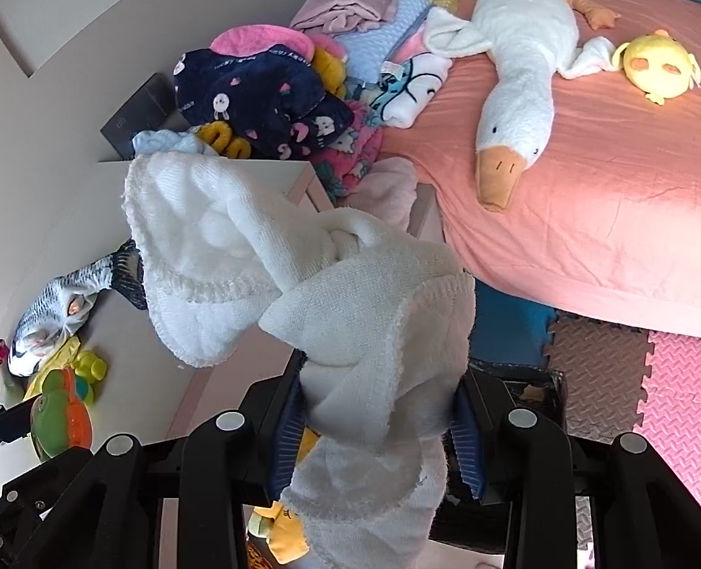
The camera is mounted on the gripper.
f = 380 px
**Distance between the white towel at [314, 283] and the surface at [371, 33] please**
Approximately 807 millimeters.

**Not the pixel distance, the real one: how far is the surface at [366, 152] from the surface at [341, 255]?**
It comes to 619 millimeters.

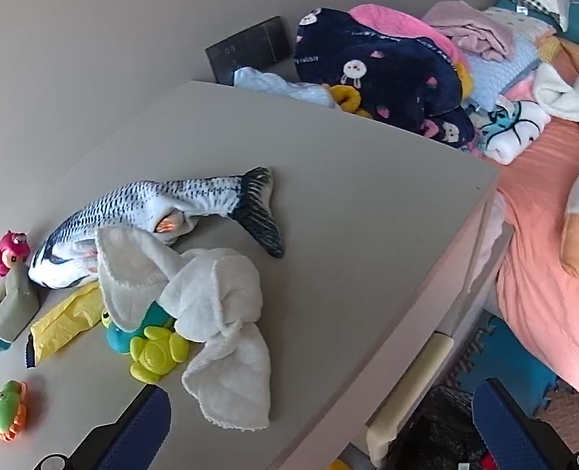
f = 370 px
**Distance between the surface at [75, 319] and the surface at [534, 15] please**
Approximately 1813 millimeters.

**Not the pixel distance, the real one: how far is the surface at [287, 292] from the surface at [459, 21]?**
It comes to 732 millimeters.

